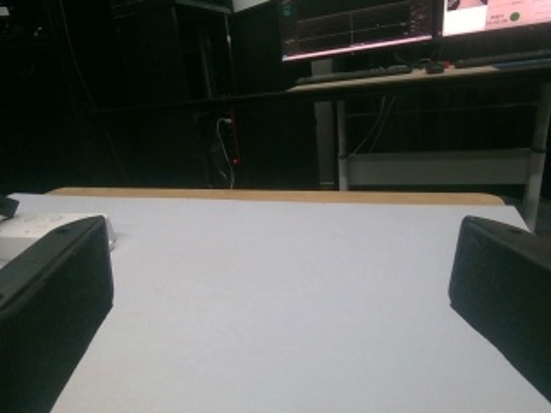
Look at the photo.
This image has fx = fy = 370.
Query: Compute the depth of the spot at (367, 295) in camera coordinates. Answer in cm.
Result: approx. 29.8 cm
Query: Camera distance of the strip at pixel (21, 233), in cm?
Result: approx. 39.5 cm
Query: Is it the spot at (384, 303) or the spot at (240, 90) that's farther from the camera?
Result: the spot at (240, 90)
